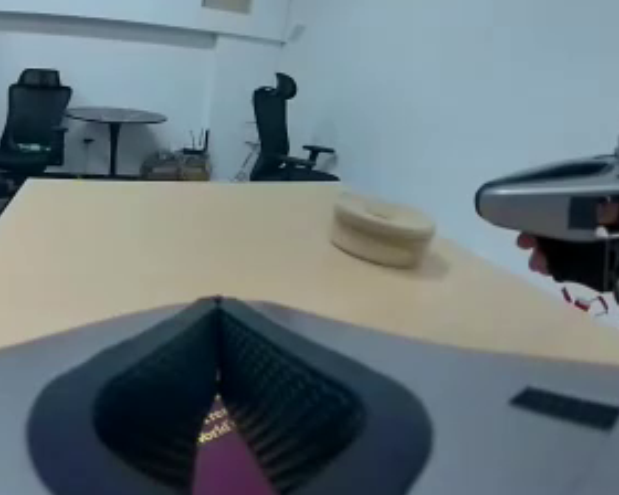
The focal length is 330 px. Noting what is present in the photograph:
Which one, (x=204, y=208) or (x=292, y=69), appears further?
(x=292, y=69)

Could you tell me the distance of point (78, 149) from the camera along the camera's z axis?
7.279 feet

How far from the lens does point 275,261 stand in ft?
2.03

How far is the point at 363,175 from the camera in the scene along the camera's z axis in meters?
2.27

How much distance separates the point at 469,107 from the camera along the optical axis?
1.56 m

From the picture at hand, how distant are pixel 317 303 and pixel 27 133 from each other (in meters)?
2.42

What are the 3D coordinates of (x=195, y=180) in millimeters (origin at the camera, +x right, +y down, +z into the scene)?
(-943, -539, 2655)

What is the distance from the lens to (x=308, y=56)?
99.02 inches

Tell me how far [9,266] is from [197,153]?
7.936 feet

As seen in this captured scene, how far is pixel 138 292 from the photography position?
0.44 meters

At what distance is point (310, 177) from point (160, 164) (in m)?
1.22

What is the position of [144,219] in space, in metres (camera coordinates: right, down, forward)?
(-0.336, -0.044, 0.639)

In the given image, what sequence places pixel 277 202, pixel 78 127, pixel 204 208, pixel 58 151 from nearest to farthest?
pixel 204 208
pixel 277 202
pixel 58 151
pixel 78 127

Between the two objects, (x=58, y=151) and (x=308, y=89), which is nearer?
(x=58, y=151)

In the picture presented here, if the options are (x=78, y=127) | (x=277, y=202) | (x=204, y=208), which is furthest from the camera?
(x=78, y=127)

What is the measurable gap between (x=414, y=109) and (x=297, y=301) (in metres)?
1.68

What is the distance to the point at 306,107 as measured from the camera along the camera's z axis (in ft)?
8.76

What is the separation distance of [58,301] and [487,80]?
1.81 meters

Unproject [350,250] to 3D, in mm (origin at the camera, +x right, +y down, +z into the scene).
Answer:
(81, 7, 698)

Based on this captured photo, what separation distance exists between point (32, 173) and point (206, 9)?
1903 mm

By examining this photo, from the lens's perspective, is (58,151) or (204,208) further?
(58,151)

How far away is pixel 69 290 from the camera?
0.40m

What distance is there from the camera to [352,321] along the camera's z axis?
511 millimetres
